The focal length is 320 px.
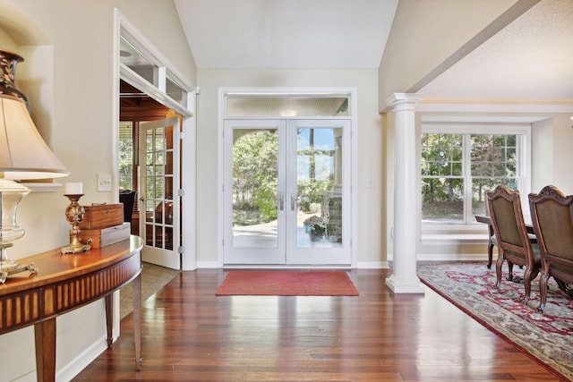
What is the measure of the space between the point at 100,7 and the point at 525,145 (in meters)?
6.25

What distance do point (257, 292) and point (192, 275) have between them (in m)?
1.11

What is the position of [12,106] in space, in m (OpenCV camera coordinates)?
(-1.03, -0.32, 1.19)

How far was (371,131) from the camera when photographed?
4.38 m

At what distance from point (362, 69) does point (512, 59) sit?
5.71ft

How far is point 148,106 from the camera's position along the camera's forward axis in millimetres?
5367

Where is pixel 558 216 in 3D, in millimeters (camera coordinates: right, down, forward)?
(2244, 207, 2613)

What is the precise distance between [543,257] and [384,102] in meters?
2.37

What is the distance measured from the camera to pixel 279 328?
2.54m

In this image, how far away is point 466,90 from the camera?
4625 mm

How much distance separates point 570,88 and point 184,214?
577 centimetres

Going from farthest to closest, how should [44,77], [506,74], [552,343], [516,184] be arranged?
[516,184]
[506,74]
[552,343]
[44,77]

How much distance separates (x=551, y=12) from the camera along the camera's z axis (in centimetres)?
280

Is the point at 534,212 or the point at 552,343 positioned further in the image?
the point at 534,212

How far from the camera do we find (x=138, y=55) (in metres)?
2.87

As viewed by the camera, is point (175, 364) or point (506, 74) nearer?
point (175, 364)

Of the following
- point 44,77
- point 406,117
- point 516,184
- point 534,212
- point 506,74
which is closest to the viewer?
point 44,77

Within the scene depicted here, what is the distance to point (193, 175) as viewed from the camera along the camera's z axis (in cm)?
428

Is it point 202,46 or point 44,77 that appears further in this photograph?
point 202,46

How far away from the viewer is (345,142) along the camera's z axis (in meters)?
4.40

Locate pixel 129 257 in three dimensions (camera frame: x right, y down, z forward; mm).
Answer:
(-832, 351, 1676)

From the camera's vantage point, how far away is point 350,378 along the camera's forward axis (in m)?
1.88

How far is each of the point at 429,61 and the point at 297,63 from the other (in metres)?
1.96
